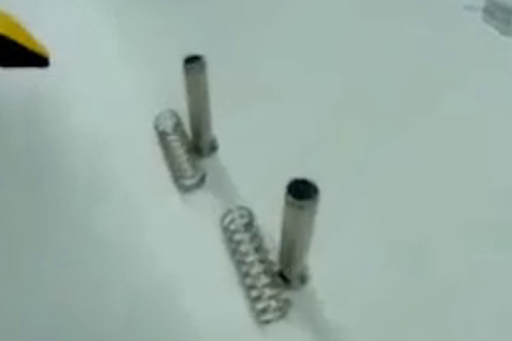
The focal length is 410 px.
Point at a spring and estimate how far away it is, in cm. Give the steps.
Position in the image: (249, 253)
Opposite edges: (232, 209), (276, 319)
Size in the image = √((276 − 232)² + (319 − 209)²) = 118 px
Physical size ≈ 5.3 cm
Depth = focal length × physical size / size in the image = 410 × 5.3 / 118 = 18.4 cm
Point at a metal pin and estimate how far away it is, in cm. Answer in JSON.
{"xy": [197, 69], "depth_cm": 18.1}
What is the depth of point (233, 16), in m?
0.329
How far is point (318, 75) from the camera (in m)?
0.276
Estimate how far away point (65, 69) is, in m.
0.275
